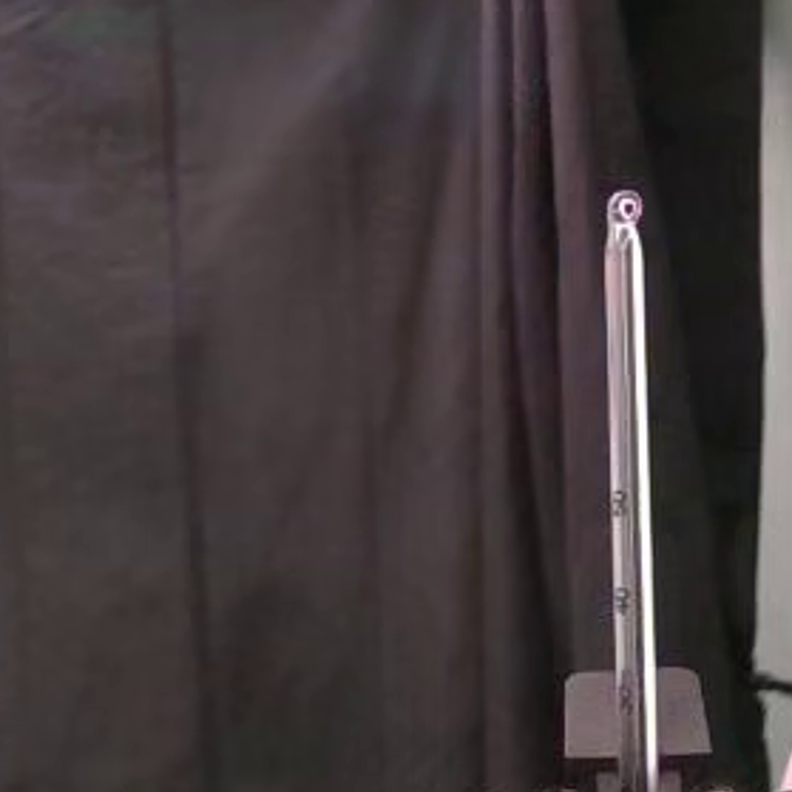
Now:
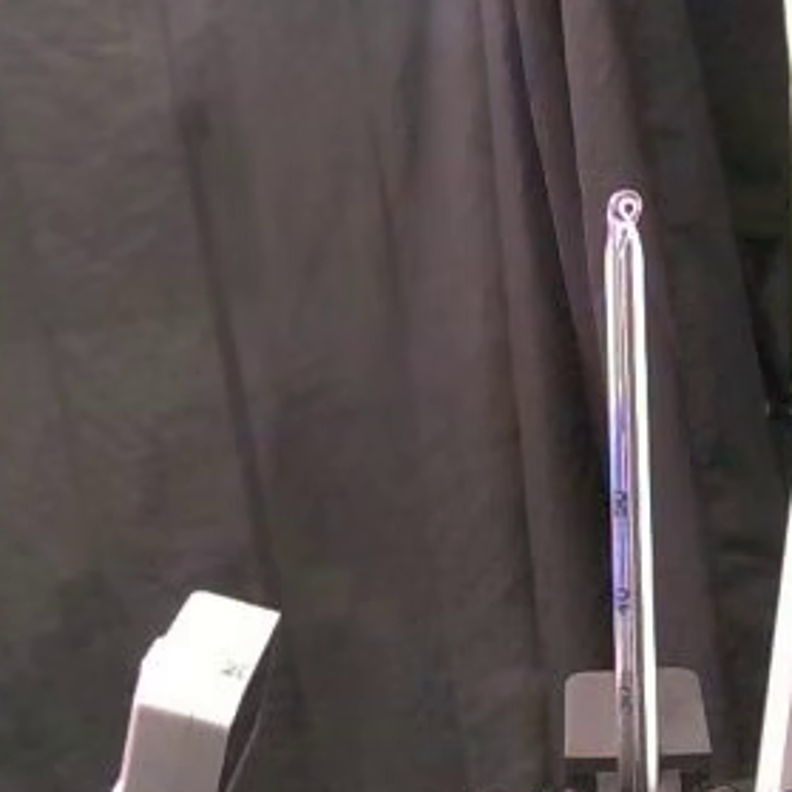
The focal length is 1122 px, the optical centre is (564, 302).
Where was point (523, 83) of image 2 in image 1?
[515, 346]
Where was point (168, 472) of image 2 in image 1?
[121, 699]
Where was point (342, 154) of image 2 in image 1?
[331, 391]
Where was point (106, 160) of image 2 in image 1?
[99, 378]
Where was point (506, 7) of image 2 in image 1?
[504, 272]
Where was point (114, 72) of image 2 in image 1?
[119, 294]
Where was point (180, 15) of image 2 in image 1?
[189, 246]
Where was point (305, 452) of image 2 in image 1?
[262, 688]
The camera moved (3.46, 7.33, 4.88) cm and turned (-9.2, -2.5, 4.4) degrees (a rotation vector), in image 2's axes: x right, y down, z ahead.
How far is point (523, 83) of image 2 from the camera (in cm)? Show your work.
Same point in image 1: (515, 346)
Lens distortion: small
Without the rotation = (515, 346) rotated by (9.2, 2.5, -4.4) degrees = (560, 167)
Disparity in y = 167 - 83 = 84 px
Pixels from centre = 167 - 302 = -135 px
Depth = (focal length * move down - pixels from centre * move ahead) / disparity = (1122 * 7.33 - (-135) * 4.88) / 84 = (8224.26 - (-658.8)) / 84 = 8883.06 / 84 = 105.8 cm
